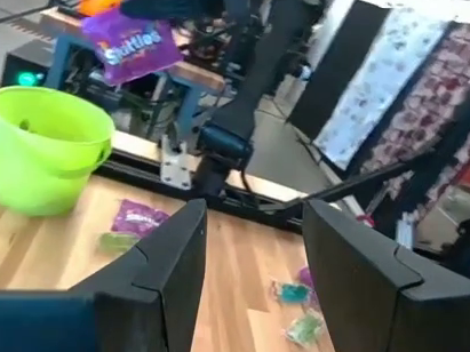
If the camera pans steadily, which direction, left or right, makes the green bucket at 45,150 drop out of view soonest?
right
After the wrist spins the camera 180 degrees about its viewing axis, where does the purple packet at 132,49 appear, left or right?
right
Would a gripper entering from the right border of the photo reach the purple packet at 132,49 sooner than one entering from the left border?
no
